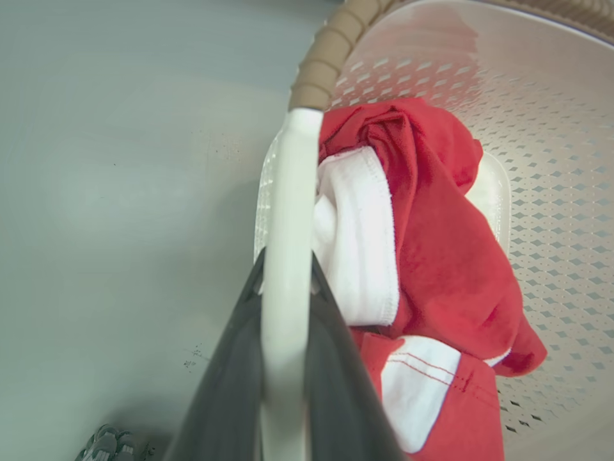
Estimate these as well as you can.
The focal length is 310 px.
Q1. What's the depth of the point at (393, 139) in this frame (centimeters)? Answer in a sentence.
A1. Its depth is about 15cm.

Q2. what is distance between the point at (613, 238) and the point at (383, 132)
Report lengths in centimeters. Tell me briefly.
A2. Somewhere around 19cm.

Q3. Say which is nearer to the lens: the point at (103, 317) or the point at (383, 132). Tell me briefly.
A3. The point at (383, 132), by the look of it.

Q4. is the point at (536, 223) nearer to camera compared to the point at (4, 309)
A4. nope

